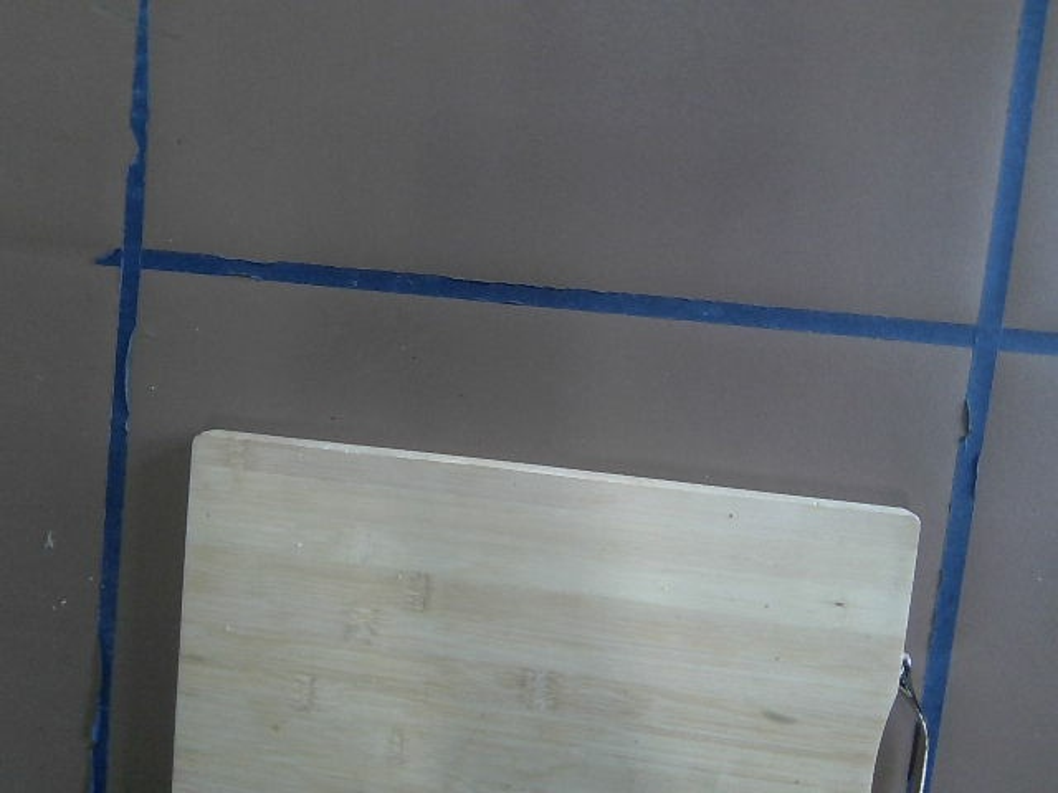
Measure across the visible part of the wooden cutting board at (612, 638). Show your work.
Actual span ≈ 33.1 cm
Edge pixels: (183, 610), (899, 658)
Apparent span = √((899 − 183)² + (658 − 610)²) = 718 px
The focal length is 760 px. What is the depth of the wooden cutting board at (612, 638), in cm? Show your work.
Depth = focal length × actual span ÷ apparent span = 760 × 33.1 ÷ 718 = 35.0 cm
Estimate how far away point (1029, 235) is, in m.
0.334
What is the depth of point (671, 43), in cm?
34.5
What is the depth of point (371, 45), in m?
0.358
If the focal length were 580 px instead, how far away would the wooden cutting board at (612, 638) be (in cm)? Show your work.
Depth = focal length × actual span ÷ apparent span = 580 × 33.1 ÷ 718 = 26.7 cm
